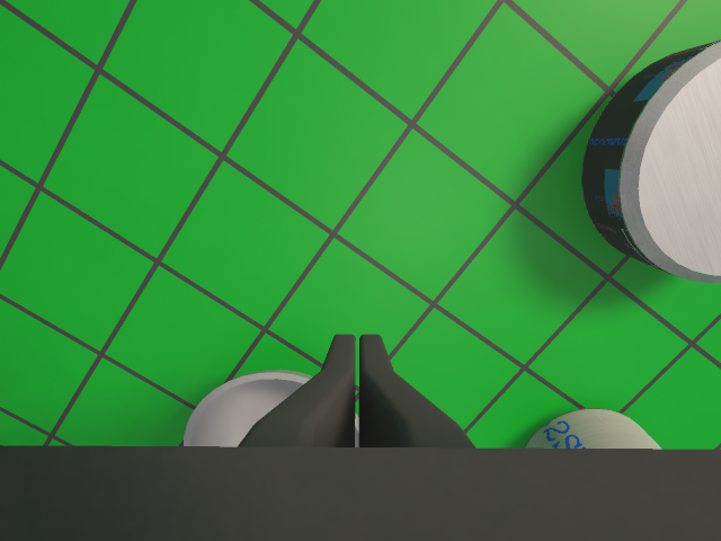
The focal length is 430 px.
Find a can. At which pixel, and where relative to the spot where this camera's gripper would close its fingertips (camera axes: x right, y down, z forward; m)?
(661, 166), offset (0.102, -0.062, 0.034)

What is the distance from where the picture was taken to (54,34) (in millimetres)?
163

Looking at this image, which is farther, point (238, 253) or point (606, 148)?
point (238, 253)

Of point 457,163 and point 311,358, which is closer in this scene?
point 457,163

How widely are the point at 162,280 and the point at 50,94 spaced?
8.4cm

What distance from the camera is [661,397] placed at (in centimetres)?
21.0

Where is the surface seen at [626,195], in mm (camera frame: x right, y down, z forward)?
(93, -26, 149)

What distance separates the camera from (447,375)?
20.6 centimetres

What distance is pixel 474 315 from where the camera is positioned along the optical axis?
197mm

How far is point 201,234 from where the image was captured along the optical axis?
0.186m

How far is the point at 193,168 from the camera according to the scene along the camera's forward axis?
0.583 feet

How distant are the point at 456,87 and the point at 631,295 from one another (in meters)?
0.122

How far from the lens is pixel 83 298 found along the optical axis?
194mm

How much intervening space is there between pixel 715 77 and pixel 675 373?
13.7 centimetres

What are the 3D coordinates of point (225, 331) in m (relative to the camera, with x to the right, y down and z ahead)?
(-0.062, 0.028, 0.199)

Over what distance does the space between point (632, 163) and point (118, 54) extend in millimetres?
192

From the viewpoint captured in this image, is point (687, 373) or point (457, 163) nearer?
point (457, 163)

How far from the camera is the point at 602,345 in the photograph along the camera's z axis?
0.662ft
